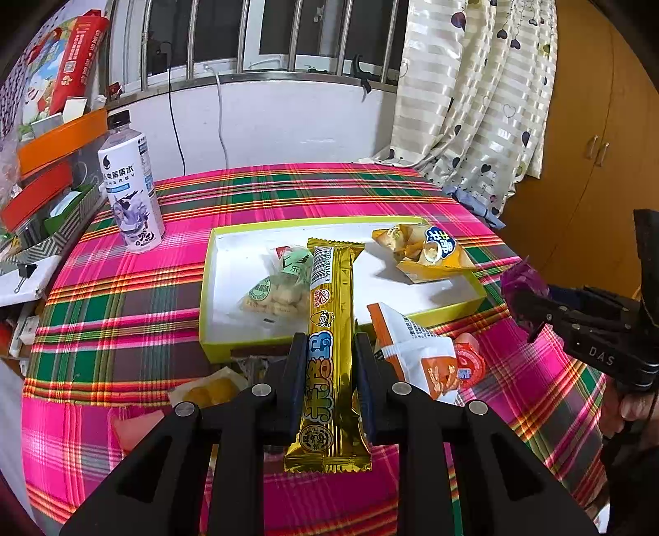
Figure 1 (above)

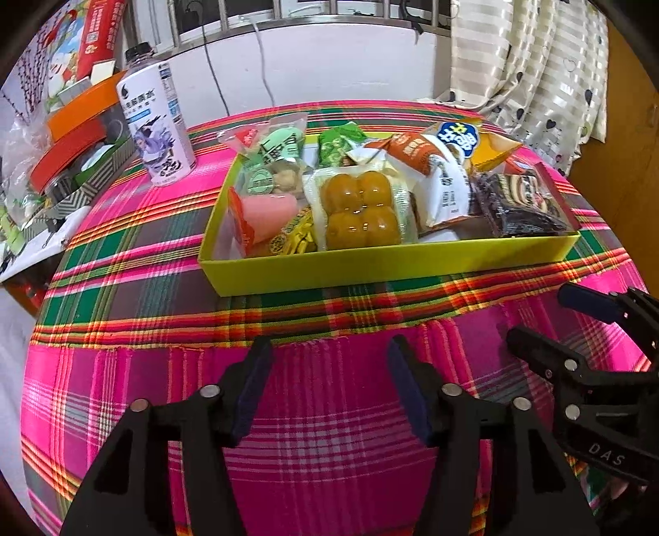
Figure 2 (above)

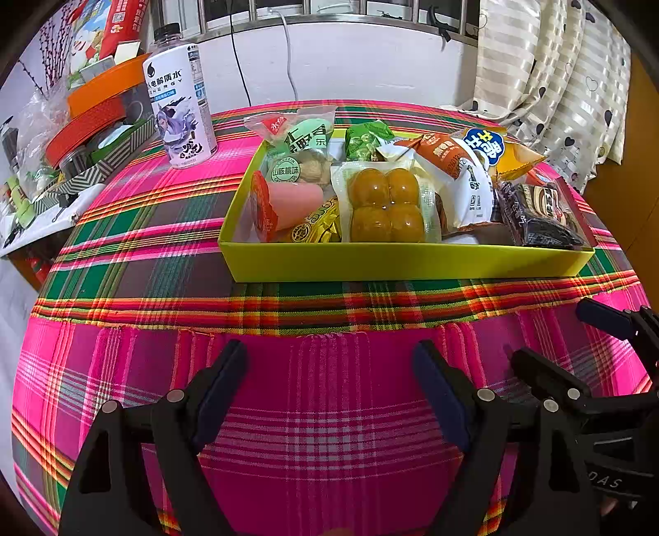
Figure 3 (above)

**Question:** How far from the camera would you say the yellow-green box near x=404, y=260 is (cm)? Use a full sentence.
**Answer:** The yellow-green box near x=404, y=260 appears at a camera distance of 12.8 cm.

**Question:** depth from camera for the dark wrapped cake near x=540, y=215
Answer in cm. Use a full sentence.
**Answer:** The picture puts the dark wrapped cake near x=540, y=215 at a depth of 12.2 cm.

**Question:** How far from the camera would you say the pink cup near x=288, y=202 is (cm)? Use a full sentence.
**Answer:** The camera is separated from the pink cup near x=288, y=202 by 14.3 cm.

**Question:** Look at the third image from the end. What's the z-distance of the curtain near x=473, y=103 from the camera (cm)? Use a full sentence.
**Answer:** The distance between the camera and the curtain near x=473, y=103 comes out to 57.4 cm.

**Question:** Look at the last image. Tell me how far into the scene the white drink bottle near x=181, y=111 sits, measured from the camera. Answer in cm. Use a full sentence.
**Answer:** The camera is separated from the white drink bottle near x=181, y=111 by 19.3 cm.

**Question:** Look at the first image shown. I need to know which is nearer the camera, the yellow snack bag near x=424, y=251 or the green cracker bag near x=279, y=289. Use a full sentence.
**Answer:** Weighing the yellow snack bag near x=424, y=251 against the green cracker bag near x=279, y=289 for camera distance, the nearer is the green cracker bag.

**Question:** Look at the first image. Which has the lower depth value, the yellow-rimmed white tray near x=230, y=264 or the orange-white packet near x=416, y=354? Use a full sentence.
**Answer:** Measured from the camera, the closer of the yellow-rimmed white tray near x=230, y=264 and the orange-white packet near x=416, y=354 is the orange-white packet.

